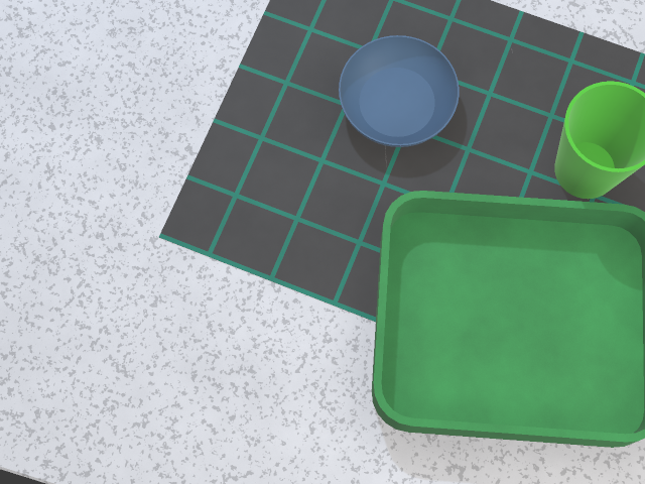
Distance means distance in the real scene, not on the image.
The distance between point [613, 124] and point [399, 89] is 19.1cm.
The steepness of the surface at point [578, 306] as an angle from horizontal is 0 deg.
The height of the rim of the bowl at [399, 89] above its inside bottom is 2.6cm.
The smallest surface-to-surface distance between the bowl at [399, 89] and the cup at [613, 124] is 9.4cm.
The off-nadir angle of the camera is 17 deg.
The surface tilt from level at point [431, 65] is 50 deg.
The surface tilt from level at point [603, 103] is 83 deg.
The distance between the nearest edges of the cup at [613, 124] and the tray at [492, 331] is 1.3cm.
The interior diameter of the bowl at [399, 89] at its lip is 10.3cm.
